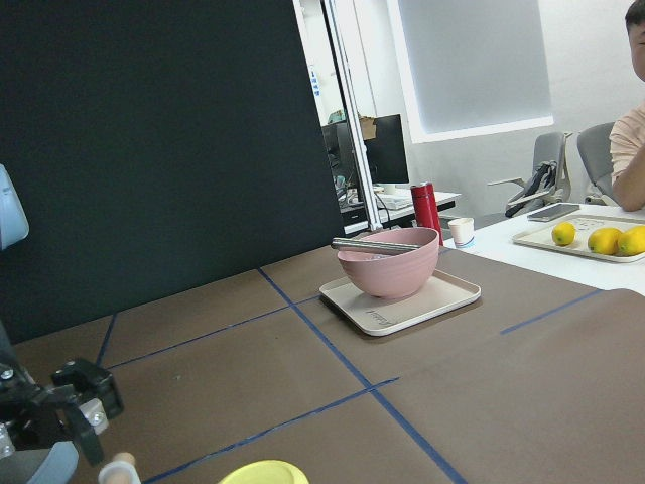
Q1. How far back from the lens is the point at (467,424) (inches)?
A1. 19.6

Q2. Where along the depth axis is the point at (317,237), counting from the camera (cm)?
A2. 141.7

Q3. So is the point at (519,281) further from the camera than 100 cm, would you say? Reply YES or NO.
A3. NO

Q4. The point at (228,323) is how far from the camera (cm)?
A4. 97.0

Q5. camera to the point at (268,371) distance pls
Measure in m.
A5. 0.719

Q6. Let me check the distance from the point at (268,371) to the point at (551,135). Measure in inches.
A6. 96.8

